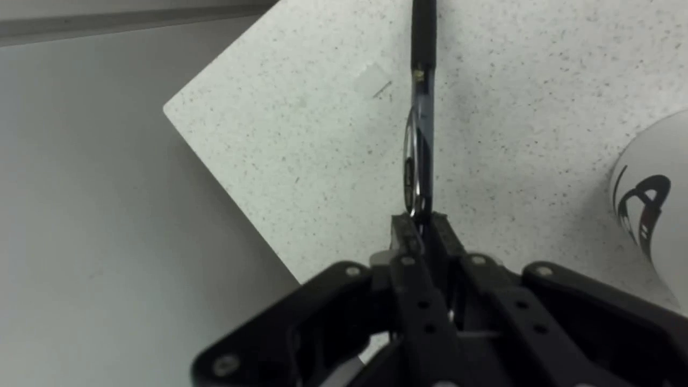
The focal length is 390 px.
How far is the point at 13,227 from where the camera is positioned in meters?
0.232

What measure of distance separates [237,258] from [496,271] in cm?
27.8

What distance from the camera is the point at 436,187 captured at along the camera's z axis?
0.792 ft

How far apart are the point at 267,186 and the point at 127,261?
0.369ft

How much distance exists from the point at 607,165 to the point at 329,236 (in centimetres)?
17.1

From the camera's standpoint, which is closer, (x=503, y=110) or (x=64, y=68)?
(x=503, y=110)

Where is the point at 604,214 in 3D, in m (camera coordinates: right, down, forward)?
(0.146, 0.011, 0.223)

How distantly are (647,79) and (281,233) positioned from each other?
0.230 metres

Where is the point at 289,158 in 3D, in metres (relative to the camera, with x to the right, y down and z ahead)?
(-0.037, -0.024, 0.258)

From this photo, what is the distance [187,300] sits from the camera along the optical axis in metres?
0.300

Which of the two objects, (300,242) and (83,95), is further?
(83,95)

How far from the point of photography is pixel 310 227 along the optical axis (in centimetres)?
27.7

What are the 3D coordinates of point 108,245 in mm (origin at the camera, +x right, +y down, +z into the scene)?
(-163, 35, 272)

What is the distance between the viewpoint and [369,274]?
0.122 m

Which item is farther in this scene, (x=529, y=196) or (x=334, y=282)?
(x=529, y=196)

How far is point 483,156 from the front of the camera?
0.742 ft

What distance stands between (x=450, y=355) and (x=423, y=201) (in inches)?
3.85

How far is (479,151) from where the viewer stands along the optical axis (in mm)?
226

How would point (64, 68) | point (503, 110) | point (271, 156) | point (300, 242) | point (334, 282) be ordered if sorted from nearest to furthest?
point (334, 282) → point (503, 110) → point (271, 156) → point (300, 242) → point (64, 68)

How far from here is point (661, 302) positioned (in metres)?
0.236

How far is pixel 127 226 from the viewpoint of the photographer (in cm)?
28.9

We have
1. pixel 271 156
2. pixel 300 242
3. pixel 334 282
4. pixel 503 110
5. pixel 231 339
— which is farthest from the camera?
pixel 300 242

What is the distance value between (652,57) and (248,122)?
219mm
